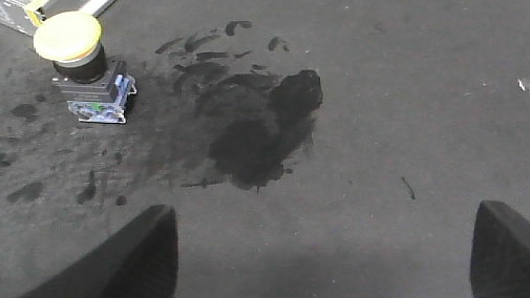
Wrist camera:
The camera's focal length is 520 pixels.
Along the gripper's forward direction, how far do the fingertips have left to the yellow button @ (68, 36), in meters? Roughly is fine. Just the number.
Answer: 0.21
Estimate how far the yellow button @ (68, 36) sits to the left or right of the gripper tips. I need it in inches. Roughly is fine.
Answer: 6 left
